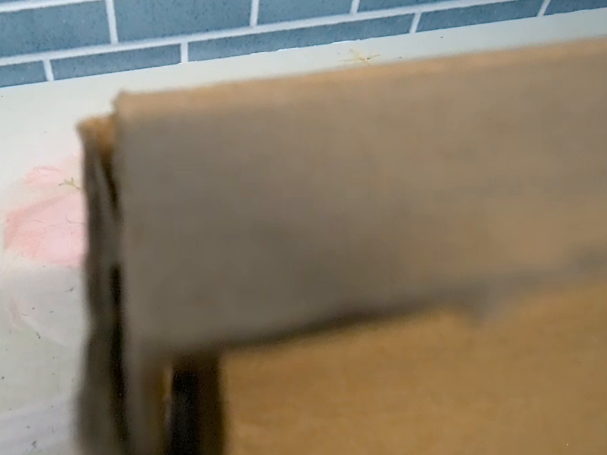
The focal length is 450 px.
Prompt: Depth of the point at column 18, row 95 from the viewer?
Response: about 324 millimetres

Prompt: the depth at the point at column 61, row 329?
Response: about 183 millimetres

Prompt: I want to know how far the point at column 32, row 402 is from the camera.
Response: about 157 millimetres

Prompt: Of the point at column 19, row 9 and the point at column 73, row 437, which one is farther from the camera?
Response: the point at column 19, row 9

